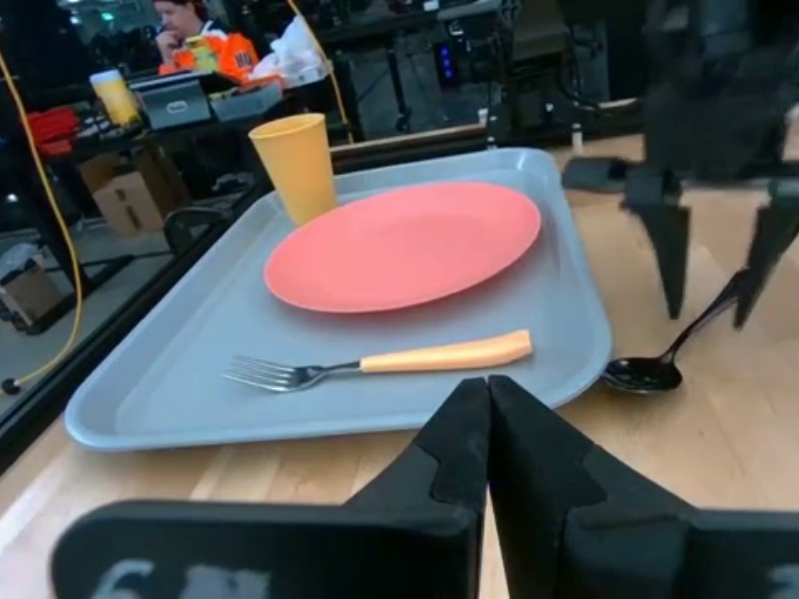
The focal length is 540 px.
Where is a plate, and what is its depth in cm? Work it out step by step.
Pixel: (418, 242)
Opposite edges: (269, 286), (537, 209)
Apparent size = sqrt((537 - 269)^2 + (286 - 209)^2) = 279 px
Actual size: about 23.7 cm
Depth = focal length * actual size / apparent size = 540 * 23.7 / 279 = 45.9 cm
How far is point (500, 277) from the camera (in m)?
0.427
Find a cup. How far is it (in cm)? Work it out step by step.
Pixel: (288, 140)
Opposite edges: (272, 179), (329, 151)
Apparent size = sqrt((329 - 272)^2 + (179 - 151)^2) = 64 px
Actual size: about 6.6 cm
Depth = focal length * actual size / apparent size = 540 * 6.6 / 64 = 55.7 cm
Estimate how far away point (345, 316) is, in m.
0.421
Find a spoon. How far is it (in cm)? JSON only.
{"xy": [636, 375], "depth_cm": 29.5}
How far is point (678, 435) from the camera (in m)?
0.264
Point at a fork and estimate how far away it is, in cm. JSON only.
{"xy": [500, 350], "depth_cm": 32.7}
